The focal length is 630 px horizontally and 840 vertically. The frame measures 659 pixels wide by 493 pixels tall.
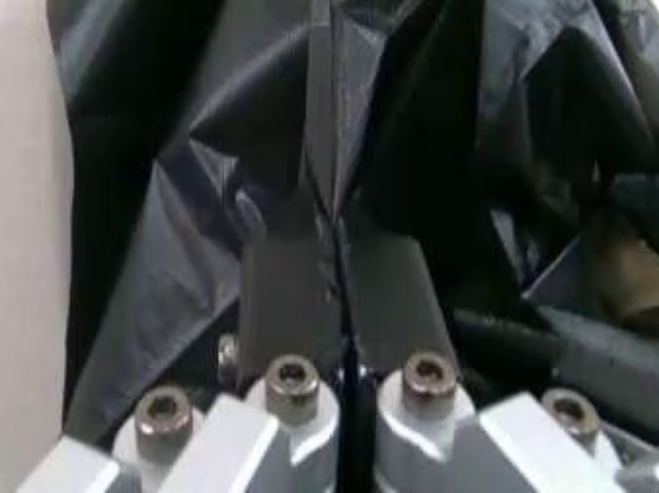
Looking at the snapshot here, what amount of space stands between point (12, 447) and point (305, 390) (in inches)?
9.26

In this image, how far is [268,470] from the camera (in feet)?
0.26

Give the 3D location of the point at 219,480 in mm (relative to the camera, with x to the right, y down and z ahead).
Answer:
(-13, 21, 74)

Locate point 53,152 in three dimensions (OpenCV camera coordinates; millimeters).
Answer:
(-115, -29, 253)

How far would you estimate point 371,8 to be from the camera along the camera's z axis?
0.14 m

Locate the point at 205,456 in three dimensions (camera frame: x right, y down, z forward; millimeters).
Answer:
(-15, 19, 77)

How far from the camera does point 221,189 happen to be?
0.16m

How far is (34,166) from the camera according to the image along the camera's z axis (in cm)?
25.0

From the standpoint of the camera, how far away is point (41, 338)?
27.0cm

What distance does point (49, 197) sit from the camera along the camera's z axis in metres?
0.26

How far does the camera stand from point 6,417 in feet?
0.89

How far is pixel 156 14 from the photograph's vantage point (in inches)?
7.69

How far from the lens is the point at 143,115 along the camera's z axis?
0.20 metres
